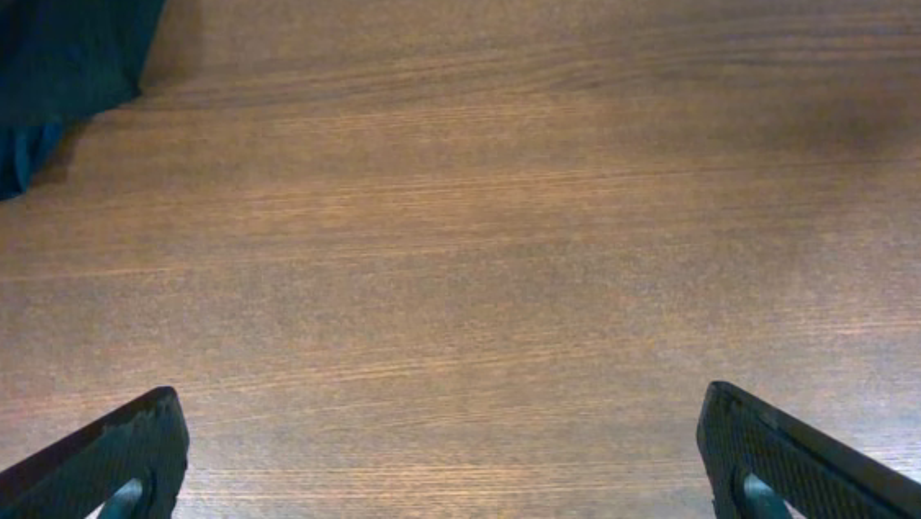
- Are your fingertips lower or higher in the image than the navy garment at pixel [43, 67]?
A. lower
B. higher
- A.
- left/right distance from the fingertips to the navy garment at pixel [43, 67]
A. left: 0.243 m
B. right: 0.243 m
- A.
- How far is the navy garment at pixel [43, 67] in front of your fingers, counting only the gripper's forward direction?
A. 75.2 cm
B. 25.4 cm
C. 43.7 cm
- B.
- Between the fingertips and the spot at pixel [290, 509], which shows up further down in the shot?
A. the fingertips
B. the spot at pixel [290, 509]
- B.
